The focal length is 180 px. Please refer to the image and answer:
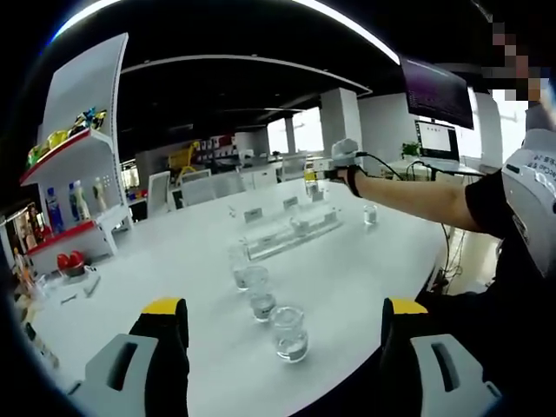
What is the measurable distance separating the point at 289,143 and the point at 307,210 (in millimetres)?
5656

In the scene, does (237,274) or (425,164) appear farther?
(425,164)

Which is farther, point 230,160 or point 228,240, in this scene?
point 230,160

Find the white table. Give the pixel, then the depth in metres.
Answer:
[174, 269], 0.425 metres

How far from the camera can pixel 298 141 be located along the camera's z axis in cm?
556.8

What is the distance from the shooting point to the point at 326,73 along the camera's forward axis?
296.0 cm

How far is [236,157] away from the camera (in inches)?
215.20

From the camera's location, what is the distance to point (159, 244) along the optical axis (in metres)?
0.581

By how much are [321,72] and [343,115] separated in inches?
51.69

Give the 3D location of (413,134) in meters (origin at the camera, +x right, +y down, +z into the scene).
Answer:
(3.367, -2.024, 3.603)

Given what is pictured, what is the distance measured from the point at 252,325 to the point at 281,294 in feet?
0.292

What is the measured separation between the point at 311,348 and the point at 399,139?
5.329 m

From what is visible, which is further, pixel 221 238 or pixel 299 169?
pixel 299 169

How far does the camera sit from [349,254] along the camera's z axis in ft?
1.392

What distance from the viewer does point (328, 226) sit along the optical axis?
0.578 m

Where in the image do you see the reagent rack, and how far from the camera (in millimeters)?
(291, 234), 504 millimeters

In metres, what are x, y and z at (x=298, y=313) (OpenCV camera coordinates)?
(0.016, 0.112, 0.182)

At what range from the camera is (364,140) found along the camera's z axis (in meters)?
4.883

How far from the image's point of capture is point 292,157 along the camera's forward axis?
296.8cm
